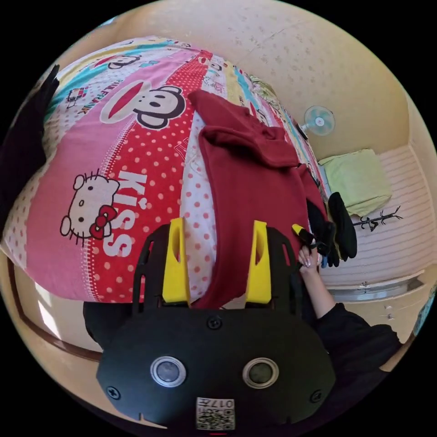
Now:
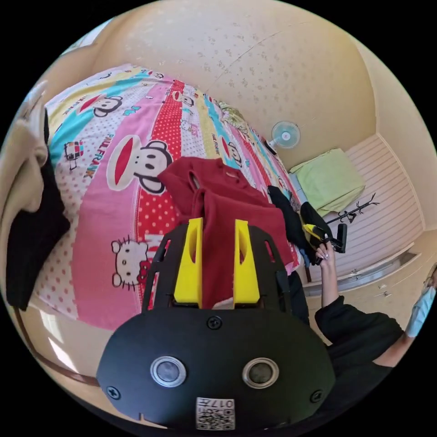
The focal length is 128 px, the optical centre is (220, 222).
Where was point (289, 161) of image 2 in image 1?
[319, 151]
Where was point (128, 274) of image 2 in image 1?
[81, 220]
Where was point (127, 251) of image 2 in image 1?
[90, 188]
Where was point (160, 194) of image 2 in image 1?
[158, 129]
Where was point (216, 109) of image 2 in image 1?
[246, 81]
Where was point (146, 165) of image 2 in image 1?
[151, 103]
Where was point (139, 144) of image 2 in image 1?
[149, 87]
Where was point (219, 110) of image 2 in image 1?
[249, 82]
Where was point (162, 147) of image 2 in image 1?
[176, 91]
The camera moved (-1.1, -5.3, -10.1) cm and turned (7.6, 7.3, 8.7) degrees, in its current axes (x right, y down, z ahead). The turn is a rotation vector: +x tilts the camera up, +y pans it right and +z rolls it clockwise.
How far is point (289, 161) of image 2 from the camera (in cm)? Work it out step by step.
In image 1: (319, 151)
Lens distortion: too large to triangulate
Depth by eye ≈ 207.4 cm
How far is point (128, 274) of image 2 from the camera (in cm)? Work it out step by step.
In image 1: (81, 220)
Lens distortion: too large to triangulate
Depth by eye ≈ 17.0 cm
